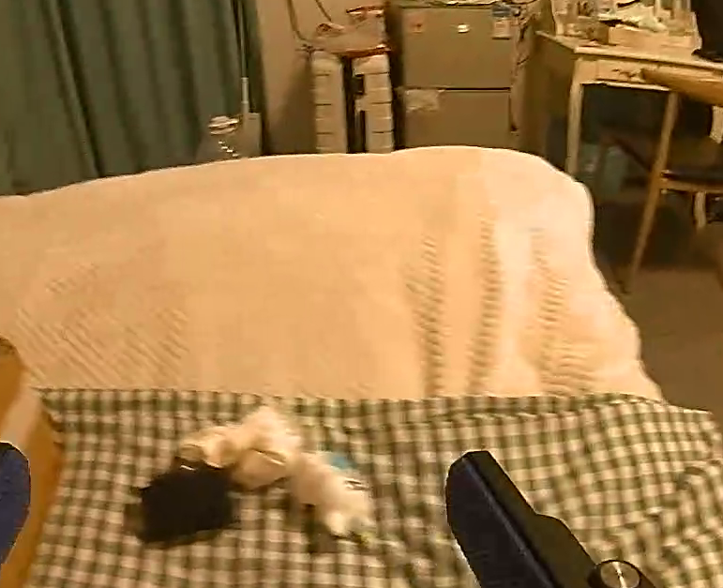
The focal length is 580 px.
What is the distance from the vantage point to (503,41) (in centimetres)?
187.8

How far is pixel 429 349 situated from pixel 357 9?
184.6cm

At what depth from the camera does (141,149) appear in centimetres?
240.1

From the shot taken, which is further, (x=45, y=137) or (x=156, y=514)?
(x=45, y=137)

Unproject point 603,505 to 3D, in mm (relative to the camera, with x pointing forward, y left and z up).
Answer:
(417, -201, -165)

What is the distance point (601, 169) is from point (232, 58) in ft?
5.10

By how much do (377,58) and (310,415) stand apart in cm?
160.0

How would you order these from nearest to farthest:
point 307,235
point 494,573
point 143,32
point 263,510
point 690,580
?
point 494,573 → point 690,580 → point 263,510 → point 307,235 → point 143,32

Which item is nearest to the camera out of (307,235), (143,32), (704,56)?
(307,235)

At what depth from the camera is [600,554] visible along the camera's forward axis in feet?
1.25

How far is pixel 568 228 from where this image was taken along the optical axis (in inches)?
27.56

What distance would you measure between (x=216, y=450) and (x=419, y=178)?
436 mm

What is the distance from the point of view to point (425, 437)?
1.535 feet

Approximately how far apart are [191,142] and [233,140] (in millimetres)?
551

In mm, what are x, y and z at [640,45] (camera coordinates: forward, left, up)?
(1896, -1117, 919)

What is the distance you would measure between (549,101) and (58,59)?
2.02 m

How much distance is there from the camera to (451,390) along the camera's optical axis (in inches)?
20.37

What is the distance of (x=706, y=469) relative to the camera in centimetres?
39.1

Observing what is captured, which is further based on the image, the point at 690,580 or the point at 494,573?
the point at 690,580

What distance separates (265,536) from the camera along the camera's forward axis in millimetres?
409

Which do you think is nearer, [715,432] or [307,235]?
[715,432]

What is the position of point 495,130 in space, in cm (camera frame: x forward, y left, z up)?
(204.3, -50.9, 58.8)

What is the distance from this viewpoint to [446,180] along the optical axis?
716mm
